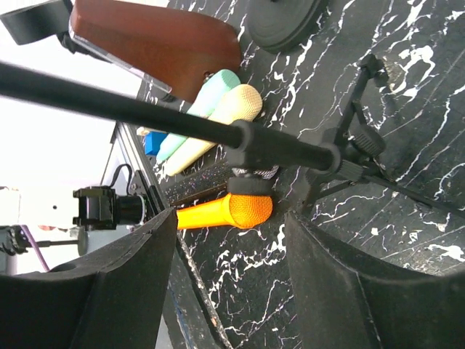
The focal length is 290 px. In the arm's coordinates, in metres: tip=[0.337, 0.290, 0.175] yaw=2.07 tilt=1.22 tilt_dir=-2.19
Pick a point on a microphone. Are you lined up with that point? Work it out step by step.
Microphone: pixel (240, 211)
Spot straight below the gripper: (369, 217)
Error right in the image ~ -0.121 m
Error up in the image ~ 0.007 m
Image right, in the arm's axes = (cos(yaw), sin(yaw)) = (cos(2.07), sin(2.07)) = (-0.479, 0.878)
Image up, in the arm's axes = (-sin(yaw), cos(yaw)) = (-0.878, -0.479)
Move = error right * image right + error up * image up = -0.121 * (-0.479, 0.878) + 0.007 * (-0.878, -0.479) = (0.052, -0.110) m
Goal = tip + move = (0.337, 0.290) + (0.052, -0.110) = (0.389, 0.180) m
Length of the move = sqrt(0.052**2 + (-0.110)**2) = 0.122 m
Lined up (within 0.02 m)? 0.122 >= 0.02, so no
